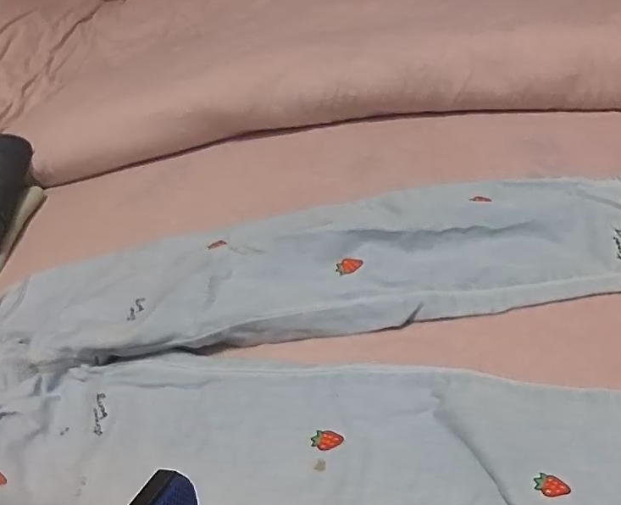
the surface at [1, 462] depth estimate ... 13.6in
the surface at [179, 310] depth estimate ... 16.0in
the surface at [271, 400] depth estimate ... 12.7in
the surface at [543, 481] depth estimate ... 9.0in
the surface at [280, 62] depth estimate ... 23.3in
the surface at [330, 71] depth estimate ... 22.2in
